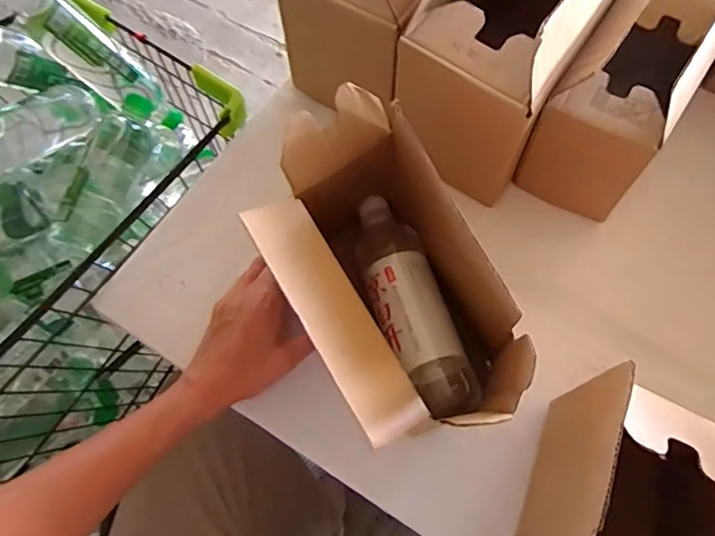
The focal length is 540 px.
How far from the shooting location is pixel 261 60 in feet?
5.31

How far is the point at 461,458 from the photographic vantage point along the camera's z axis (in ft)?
1.52

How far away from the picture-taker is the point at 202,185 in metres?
0.58

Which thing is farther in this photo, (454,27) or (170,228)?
(170,228)

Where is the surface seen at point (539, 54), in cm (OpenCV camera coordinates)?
(13.2, -15.4, 38.1)

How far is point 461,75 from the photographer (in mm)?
440

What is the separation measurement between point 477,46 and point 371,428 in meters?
0.32

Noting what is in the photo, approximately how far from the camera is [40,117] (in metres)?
0.66

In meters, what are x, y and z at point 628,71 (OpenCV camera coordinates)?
(0.276, -0.201, 0.531)

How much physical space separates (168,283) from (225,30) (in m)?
1.50

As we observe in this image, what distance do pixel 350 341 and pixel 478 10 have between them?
29.9cm

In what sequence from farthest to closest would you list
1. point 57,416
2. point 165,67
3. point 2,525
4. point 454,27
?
1. point 165,67
2. point 57,416
3. point 454,27
4. point 2,525

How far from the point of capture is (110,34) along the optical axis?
698mm

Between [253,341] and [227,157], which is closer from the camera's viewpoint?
[253,341]

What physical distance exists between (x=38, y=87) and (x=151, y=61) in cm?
13.7

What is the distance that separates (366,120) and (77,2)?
1.491 ft

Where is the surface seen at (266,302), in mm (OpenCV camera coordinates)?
(-79, 30, 472)

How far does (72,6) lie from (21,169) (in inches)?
7.84

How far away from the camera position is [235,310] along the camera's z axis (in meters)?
0.48

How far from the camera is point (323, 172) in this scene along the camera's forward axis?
0.42 meters

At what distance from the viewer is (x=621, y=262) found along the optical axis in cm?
54.4

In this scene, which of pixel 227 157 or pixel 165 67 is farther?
pixel 165 67

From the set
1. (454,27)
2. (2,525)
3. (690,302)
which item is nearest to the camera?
(2,525)
